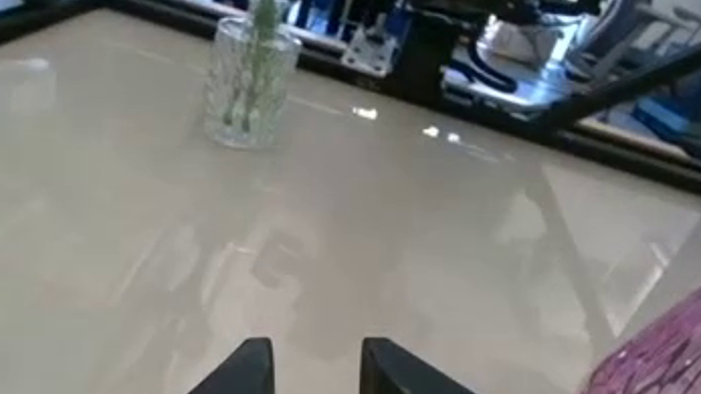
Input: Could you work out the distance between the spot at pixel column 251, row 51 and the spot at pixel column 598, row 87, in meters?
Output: 0.415 m
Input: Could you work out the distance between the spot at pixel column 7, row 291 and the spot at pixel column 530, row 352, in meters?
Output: 0.289 m
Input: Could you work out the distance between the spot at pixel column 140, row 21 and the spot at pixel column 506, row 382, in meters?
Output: 0.564 m
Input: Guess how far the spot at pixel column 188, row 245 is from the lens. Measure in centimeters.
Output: 37.2 cm
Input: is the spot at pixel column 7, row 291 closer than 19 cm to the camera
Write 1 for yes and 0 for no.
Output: 0
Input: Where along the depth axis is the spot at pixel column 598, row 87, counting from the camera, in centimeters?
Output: 73.3 cm
